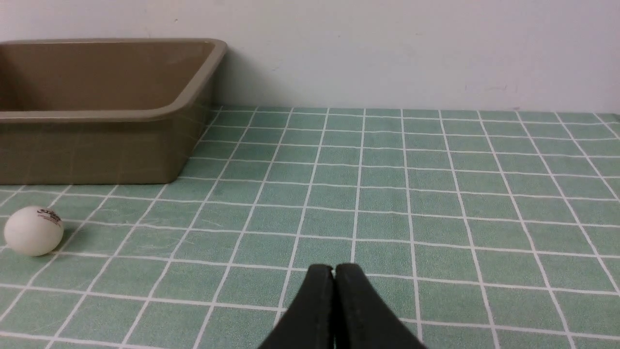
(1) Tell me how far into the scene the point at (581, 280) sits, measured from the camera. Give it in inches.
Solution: 13 inches.
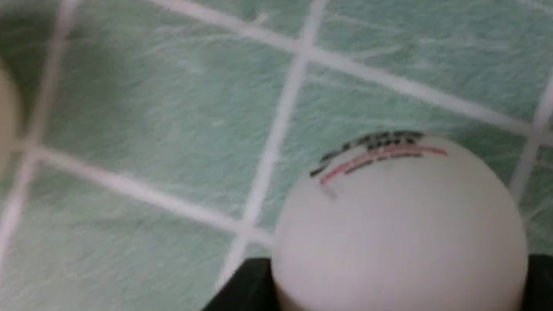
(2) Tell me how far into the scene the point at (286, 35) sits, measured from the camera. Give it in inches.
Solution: 5 inches.
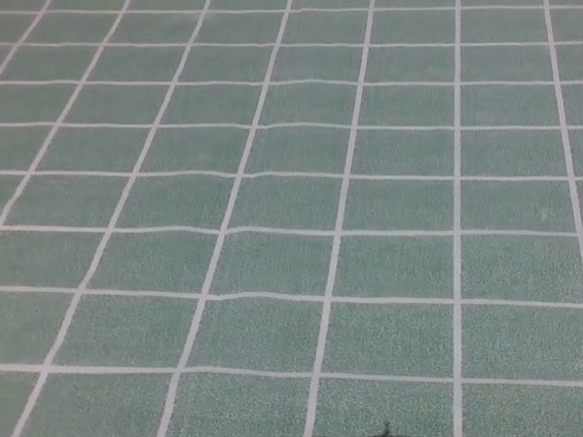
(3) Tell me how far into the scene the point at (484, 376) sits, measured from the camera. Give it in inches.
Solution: 12 inches.
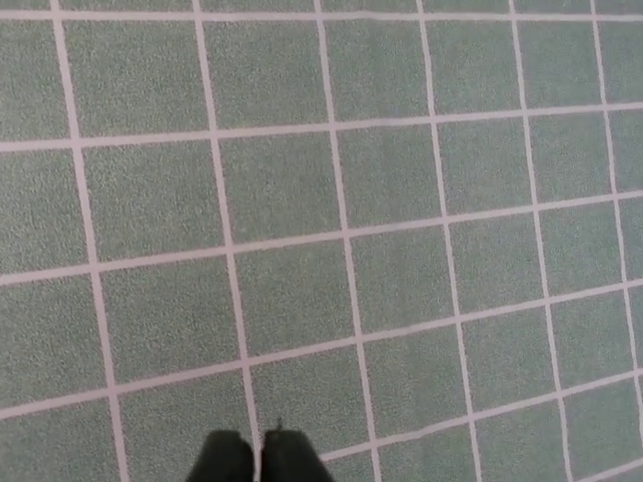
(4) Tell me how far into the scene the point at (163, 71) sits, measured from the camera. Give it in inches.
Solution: 11 inches.
